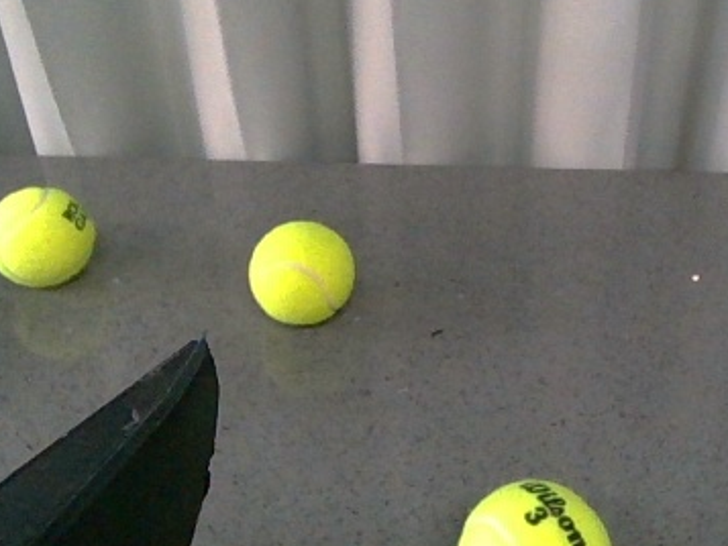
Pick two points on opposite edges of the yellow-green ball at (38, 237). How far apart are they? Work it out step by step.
Physical span ~ 6.6 cm
Endpoints: (38, 188), (38, 286)
Apparent span = 286 - 188 = 98 px
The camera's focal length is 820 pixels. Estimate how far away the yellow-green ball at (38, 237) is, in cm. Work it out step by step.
Depth = focal length * physical span / apparent span = 820 * 6.6 / 98 = 55.2 cm
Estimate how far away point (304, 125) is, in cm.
75.2
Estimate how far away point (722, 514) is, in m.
0.410
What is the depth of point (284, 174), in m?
0.706
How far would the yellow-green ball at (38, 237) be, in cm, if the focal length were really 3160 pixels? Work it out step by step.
Depth = focal length * physical span / apparent span = 3160 * 6.6 / 98 = 212.8 cm
